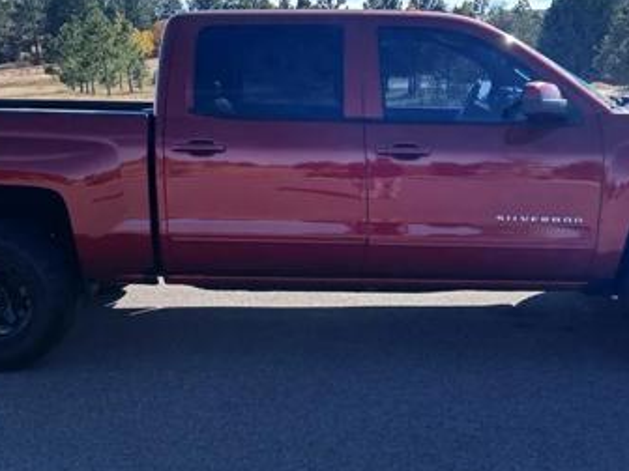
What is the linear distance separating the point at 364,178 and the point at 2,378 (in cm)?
231

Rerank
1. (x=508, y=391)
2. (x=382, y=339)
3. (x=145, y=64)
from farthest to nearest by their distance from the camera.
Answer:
(x=145, y=64) > (x=382, y=339) > (x=508, y=391)

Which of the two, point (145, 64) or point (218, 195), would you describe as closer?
point (218, 195)

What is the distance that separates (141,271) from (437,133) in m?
1.84

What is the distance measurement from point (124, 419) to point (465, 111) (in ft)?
7.94

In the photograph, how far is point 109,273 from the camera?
16.6 feet

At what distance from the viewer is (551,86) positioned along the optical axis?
4.52 metres

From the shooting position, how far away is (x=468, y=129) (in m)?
4.74

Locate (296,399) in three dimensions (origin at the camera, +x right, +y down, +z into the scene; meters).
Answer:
(-0.09, 0.85, 4.58)

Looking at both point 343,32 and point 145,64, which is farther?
point 145,64

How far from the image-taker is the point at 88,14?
38342 mm

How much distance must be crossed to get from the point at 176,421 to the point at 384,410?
3.36 ft

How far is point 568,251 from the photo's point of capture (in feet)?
15.8

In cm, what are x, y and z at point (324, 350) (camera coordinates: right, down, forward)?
(6, 69, 533)

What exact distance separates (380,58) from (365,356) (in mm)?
1731

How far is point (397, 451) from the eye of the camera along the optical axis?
3959 millimetres

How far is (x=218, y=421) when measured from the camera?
4.34 metres

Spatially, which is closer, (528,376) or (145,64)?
(528,376)

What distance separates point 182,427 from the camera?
14.0 ft

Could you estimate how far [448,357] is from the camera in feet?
16.9

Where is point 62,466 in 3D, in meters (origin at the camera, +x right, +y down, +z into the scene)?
(-1.10, 1.01, 3.91)

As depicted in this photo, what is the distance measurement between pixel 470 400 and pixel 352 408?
612mm

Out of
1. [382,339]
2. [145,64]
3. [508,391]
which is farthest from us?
[145,64]
